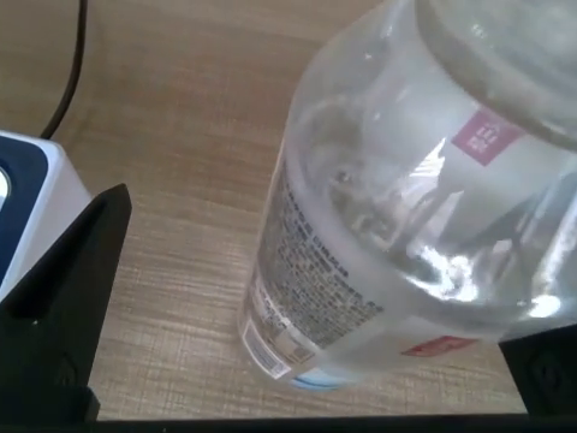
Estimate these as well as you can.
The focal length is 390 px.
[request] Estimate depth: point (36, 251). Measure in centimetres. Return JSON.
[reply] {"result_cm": 12.6}
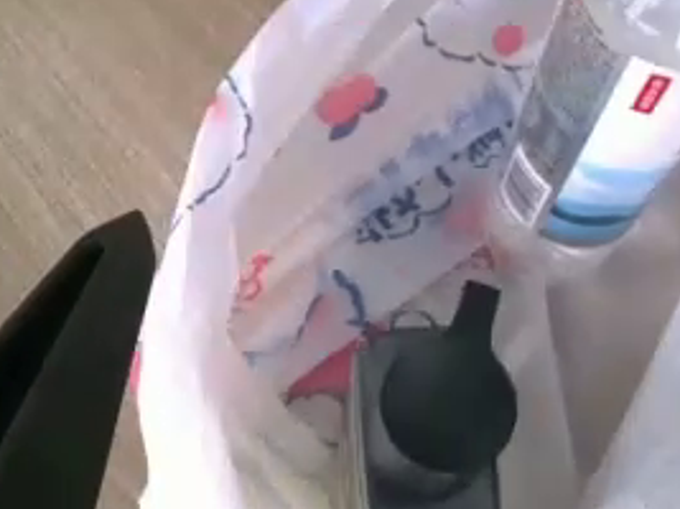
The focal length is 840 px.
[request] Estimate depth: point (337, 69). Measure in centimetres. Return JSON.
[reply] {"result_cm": 31.0}
